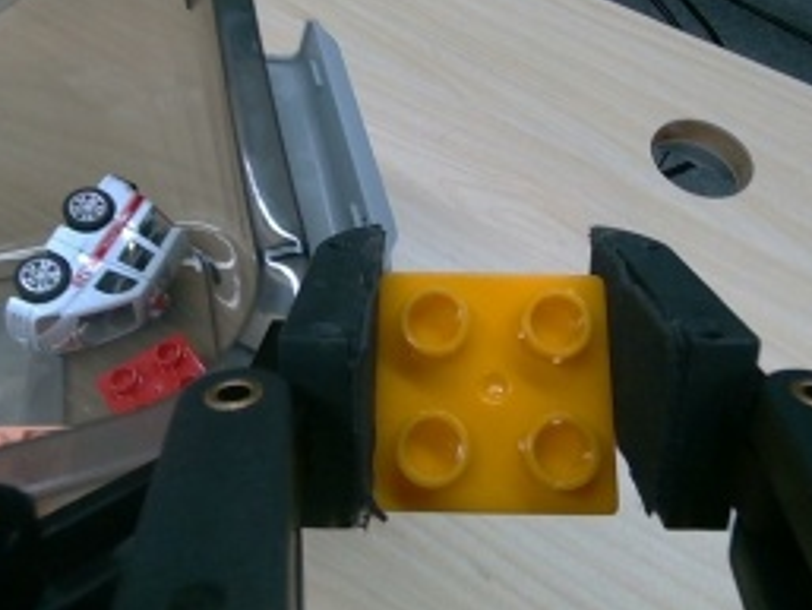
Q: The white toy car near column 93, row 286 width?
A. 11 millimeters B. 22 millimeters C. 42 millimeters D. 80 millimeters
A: C
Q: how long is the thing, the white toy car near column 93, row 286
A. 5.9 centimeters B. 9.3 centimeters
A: A
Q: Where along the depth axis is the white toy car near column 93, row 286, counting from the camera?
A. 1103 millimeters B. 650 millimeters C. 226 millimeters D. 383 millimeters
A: C
